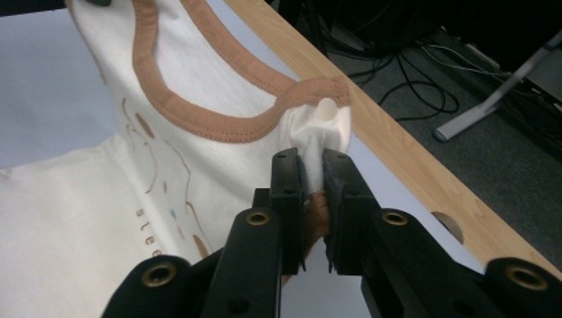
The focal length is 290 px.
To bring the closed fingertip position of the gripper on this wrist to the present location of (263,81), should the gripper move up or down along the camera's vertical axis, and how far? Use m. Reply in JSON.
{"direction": "up", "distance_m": 0.052}

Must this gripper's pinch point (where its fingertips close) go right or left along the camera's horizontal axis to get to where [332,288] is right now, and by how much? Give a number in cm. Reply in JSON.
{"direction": "right", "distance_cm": 3.8}

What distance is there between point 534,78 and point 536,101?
46.9 centimetres

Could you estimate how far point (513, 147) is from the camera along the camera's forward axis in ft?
4.631

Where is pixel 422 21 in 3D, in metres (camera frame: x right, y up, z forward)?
(0.800, 0.773, 1.617)

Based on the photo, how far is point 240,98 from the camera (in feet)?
0.547

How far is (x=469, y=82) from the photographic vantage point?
1.663 m

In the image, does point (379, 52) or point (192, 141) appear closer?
point (192, 141)

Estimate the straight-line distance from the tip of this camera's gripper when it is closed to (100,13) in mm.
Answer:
166

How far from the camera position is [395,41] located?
1.589 metres

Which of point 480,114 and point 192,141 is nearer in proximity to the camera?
point 192,141

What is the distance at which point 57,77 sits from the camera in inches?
13.55

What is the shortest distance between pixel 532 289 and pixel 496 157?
64.15 inches

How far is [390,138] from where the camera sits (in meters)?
0.416

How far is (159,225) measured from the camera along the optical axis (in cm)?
26.4

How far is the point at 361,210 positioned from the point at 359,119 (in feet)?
1.221

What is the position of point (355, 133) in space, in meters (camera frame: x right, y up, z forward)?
(0.107, 0.036, 0.411)

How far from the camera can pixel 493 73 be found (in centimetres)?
173.6

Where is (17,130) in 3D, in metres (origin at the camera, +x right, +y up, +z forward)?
(-0.272, 0.029, 0.296)

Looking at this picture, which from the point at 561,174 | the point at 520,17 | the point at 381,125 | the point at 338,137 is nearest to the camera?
the point at 338,137

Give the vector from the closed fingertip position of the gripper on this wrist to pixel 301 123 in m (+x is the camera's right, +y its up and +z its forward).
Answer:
(-0.001, 0.020, 0.000)

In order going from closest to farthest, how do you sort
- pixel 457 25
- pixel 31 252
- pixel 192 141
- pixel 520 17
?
pixel 192 141 < pixel 31 252 < pixel 520 17 < pixel 457 25

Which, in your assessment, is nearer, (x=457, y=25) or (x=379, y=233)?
(x=379, y=233)

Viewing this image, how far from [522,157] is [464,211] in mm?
1390

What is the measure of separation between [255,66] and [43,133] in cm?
26.8

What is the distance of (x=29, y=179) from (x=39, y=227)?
53 millimetres

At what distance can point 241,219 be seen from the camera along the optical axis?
2.77 inches
